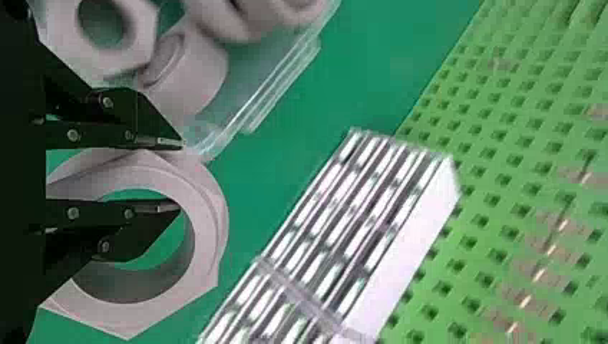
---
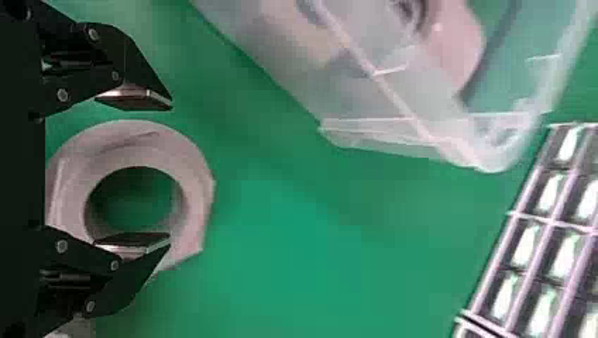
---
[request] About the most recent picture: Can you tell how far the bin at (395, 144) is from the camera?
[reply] It's about 20.8 centimeters away.
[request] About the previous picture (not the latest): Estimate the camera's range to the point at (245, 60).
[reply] I'd estimate 38.0 centimeters.
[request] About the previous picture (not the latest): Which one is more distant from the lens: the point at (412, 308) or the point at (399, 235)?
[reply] I think the point at (412, 308).
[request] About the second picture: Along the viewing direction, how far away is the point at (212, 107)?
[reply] I'd say 22.3 centimeters.
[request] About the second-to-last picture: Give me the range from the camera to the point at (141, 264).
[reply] The camera is 44.1 centimeters from the point at (141, 264).
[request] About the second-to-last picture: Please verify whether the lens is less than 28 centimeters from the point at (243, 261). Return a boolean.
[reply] False
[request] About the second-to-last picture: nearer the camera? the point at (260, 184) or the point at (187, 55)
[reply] That's the point at (187, 55).
